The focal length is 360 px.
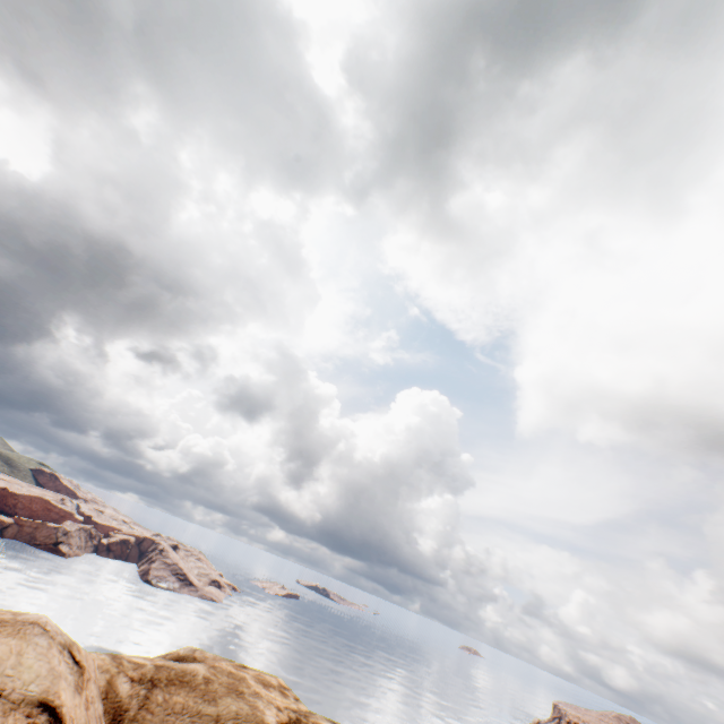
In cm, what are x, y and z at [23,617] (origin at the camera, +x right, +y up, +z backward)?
(-350, -264, -374)

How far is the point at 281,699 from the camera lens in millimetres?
5652

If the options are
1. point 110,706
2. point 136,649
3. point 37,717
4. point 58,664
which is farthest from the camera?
point 136,649

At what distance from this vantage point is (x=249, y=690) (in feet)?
18.6

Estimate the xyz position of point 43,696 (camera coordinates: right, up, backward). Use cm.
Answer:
(-271, -284, -308)

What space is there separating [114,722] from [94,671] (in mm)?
1222

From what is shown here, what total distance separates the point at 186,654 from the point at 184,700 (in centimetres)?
206

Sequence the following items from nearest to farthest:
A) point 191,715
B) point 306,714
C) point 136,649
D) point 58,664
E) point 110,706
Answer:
point 58,664 < point 110,706 < point 191,715 < point 306,714 < point 136,649

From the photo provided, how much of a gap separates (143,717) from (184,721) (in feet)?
1.75

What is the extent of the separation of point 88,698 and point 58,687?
570 mm

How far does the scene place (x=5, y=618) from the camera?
3.62m

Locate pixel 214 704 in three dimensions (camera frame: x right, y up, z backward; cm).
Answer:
(-212, -492, -521)

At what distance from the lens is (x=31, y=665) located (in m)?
3.25

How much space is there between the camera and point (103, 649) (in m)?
70.1

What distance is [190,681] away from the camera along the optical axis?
553 cm

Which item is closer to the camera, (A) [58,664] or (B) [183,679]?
(A) [58,664]

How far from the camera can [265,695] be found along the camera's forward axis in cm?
564

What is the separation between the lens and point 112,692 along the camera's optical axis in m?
4.85

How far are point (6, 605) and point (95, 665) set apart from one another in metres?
107

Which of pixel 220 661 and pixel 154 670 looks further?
pixel 220 661

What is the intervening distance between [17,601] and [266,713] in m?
110

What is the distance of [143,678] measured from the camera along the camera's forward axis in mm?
5270
